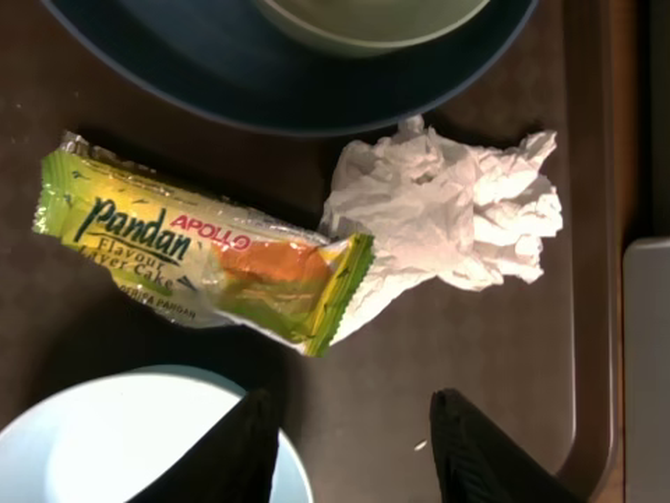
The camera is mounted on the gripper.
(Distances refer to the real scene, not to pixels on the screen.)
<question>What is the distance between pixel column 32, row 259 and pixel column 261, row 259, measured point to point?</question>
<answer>Close to 9.5 centimetres.</answer>
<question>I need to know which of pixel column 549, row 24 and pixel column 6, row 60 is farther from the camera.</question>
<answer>Pixel column 549, row 24 sits farther back.</answer>
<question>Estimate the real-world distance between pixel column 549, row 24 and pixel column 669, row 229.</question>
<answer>That's roughly 11.8 centimetres.</answer>
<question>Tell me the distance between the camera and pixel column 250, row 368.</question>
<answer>I'd say 20.9 centimetres.</answer>
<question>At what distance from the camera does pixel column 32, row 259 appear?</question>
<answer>Around 19.2 centimetres.</answer>
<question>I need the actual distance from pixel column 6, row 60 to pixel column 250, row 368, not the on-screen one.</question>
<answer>Best guess: 16.3 centimetres.</answer>
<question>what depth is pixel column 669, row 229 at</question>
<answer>The camera is 21.6 centimetres from pixel column 669, row 229.</answer>
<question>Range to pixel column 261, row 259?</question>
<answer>About 20.0 centimetres.</answer>
